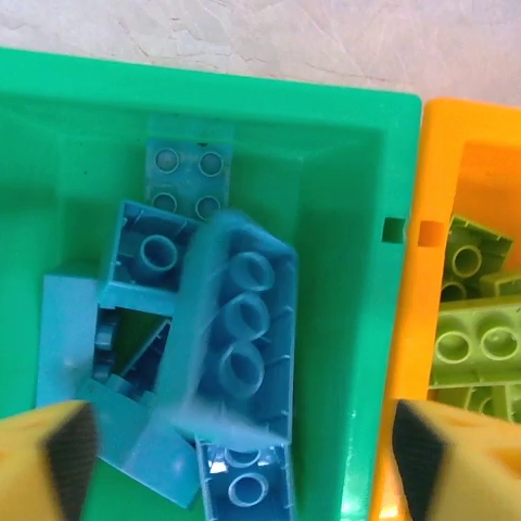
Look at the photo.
If I want the fingers aimed exactly at the green container at (30, 140), how do I shift them without going forward, in centimetres?
Answer:
6.7 to the left / 4.8 up
Looking at this photo, what's the depth of the blue lego at (223, 388), in centimetres? Number only.
Answer:
12.1
Say how far the tool tip is from the long lime green brick at (520, 339). (in centimetres) Number only.
Answer:
11.8
To get my fingers lined up with the blue lego at (223, 388), which way and how far do I move sideways, in centimetres?
Answer:
0.6 to the left
Distance from the jaw tips to the green container at (30, 140) along the approach axis, in centimetres? Number only.
Answer:
7.0
